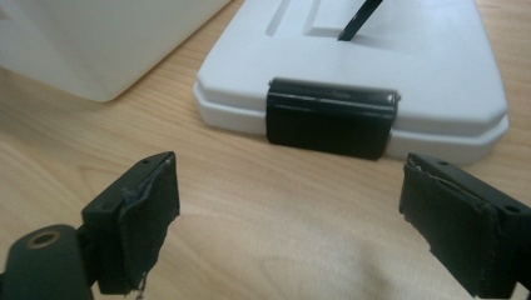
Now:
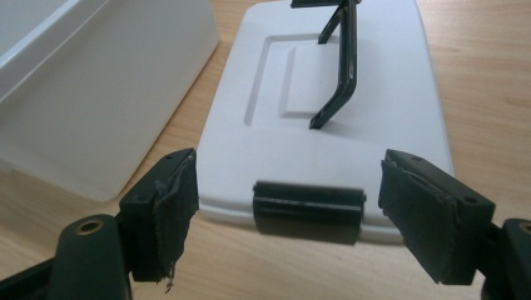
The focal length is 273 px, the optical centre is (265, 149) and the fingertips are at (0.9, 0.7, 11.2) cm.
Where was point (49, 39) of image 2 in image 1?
out of view
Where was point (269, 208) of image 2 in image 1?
[285, 104]
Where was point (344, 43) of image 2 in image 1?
out of view
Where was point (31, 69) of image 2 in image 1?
out of view
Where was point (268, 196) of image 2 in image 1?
[285, 93]
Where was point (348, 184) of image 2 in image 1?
[378, 85]
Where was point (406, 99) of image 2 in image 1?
[446, 23]
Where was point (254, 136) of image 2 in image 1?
[276, 44]
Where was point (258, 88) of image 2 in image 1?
[285, 8]
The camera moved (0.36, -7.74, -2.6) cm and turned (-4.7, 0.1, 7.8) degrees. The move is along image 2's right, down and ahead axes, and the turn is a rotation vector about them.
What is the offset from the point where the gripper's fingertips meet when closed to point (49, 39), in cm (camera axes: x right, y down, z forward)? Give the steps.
Match in image 1: out of view, so can't triangulate
Depth by eye ≈ 14.5 cm
Right of the camera = (x − centre x) × depth / focal length = (49 − 265) × 14.5 / 273 = -11.5 cm
Down from the camera = (y − centre y) × depth / focal length = (39 − 149) × 14.5 / 273 = -5.8 cm
From the fingertips = (right, down, depth) − fingertips = (-11.5, -5.8, 14.5) − (0.9, 0.7, 11.2) = (-12.4, -6.5, 3.3) cm
Between the fingers? no
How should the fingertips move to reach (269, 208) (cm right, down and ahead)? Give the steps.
Match in image 1: (285, 104)
Lens distortion: small
With the camera's turn undone = (285, 104) rotated by (4.7, -0.1, -7.8) degrees = (277, 78)
Shift in y = 78 − 208 = -130 px
Pixels from centre = 78 − 149 = -71 px
Depth = (focal length × move down − pixels from centre × move ahead) / shift = (273 × (-7.74) − (-71) × (-2.6)) / (-130) = (-2113.02 − 184.6) / (-130) = -2297.62 / (-130) = 17.7 cm
Right of the camera = (x − centre x) × depth / focal length = (269 − 265) × 17.7 / 273 = 0.3 cm
Down from the camera = (y − centre y) × depth / focal length = (208 − 149) × 17.7 / 273 = 3.8 cm
From the fingertips = (right, down, depth) − fingertips = (0.3, 3.8, 17.7) − (0.9, 0.7, 11.2) = (-0.6, 3.1, 6.5) cm
Between the fingers? no
